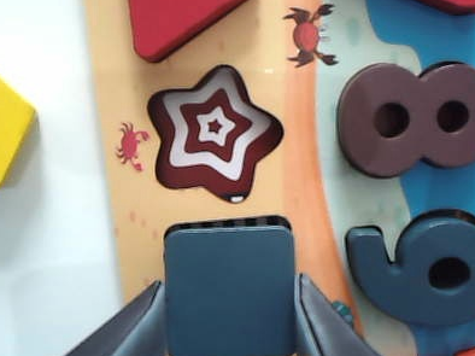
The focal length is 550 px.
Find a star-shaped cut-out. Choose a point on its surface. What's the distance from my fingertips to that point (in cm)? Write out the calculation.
Where the fingertips would meet: at (229, 294), depth ≈ 13.7 cm
Star-shaped cut-out: at (198, 156), depth ≈ 14.5 cm
Forward = object depth - fingertip depth = 14.5 - 13.7 = 0.8 cm
Right of the fingertips ≈ -0.9 cm
Down from the fingertips ≈ -3.5 cm
Total distance = √(forward² + right² + down²) = √(0.8² + (-0.9)² + (-3.5)²) = 3.7 cm
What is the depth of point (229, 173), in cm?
14.6
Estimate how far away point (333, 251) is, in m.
0.145
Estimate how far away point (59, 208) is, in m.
0.143
